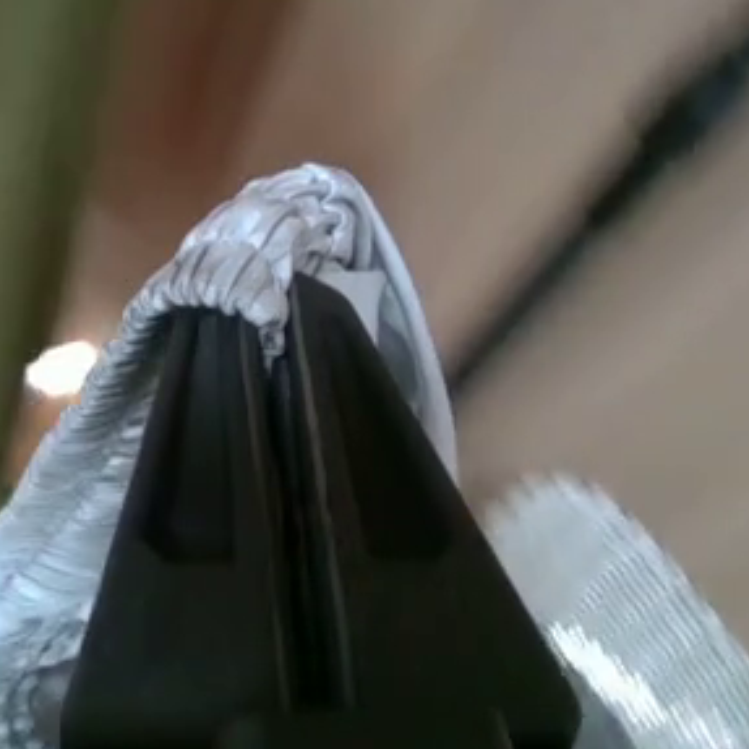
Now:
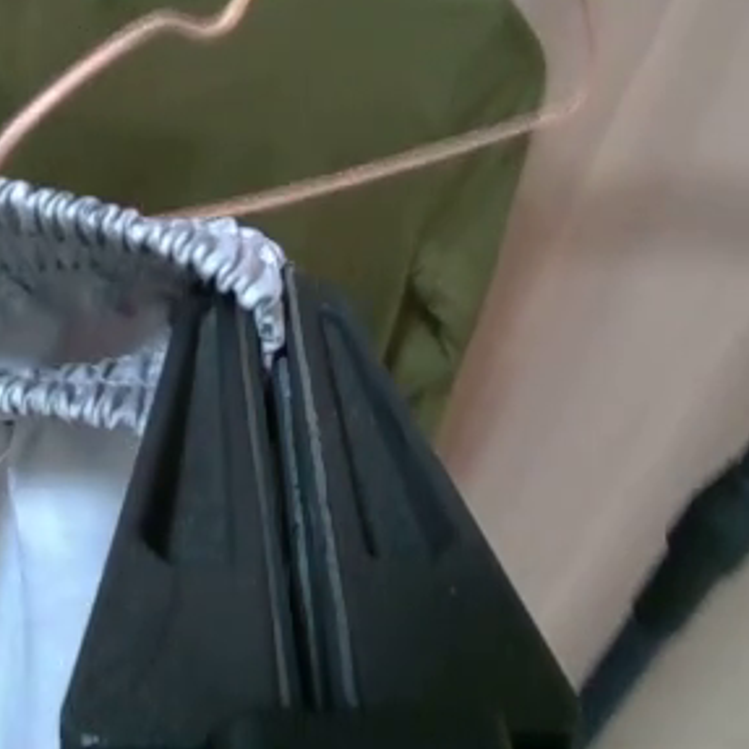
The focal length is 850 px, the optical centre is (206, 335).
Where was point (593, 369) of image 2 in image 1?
out of view
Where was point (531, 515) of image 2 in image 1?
[476, 166]
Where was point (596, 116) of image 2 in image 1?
out of view
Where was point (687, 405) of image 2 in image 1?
[663, 48]
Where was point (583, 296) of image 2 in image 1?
out of view
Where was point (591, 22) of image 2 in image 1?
out of view
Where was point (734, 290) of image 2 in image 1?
out of view
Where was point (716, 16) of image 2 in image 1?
out of view
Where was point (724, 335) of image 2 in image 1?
out of view
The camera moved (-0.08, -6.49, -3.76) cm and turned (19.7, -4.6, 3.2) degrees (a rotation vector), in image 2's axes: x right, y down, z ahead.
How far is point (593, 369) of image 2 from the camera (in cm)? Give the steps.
Match in image 1: out of view, so can't triangulate
Depth ~ 62.5 cm
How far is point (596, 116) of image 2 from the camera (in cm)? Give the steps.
Match in image 1: out of view, so can't triangulate
Depth ~ 54.0 cm
